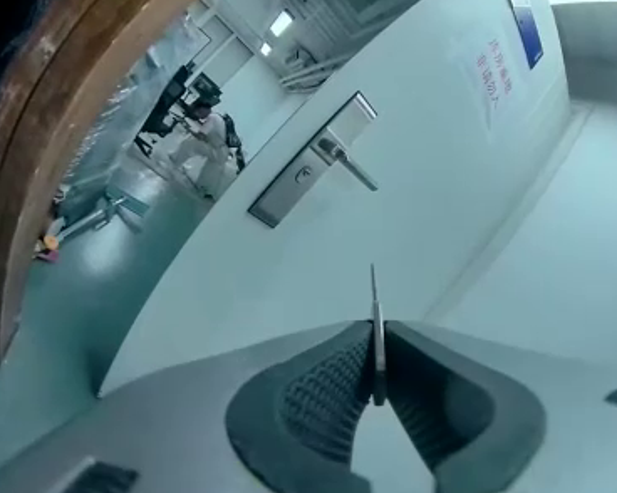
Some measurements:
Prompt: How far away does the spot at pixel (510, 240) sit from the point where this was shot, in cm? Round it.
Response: Maybe 80cm.

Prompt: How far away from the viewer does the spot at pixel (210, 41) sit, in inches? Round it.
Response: Roughly 147in from the viewpoint.

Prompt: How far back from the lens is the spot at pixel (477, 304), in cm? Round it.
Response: Around 82cm.

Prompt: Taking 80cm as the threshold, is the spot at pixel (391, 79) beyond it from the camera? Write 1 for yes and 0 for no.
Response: 0

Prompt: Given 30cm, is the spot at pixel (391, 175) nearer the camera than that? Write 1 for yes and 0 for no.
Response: 0

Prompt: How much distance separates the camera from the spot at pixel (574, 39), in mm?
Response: The spot at pixel (574, 39) sits about 602mm away.

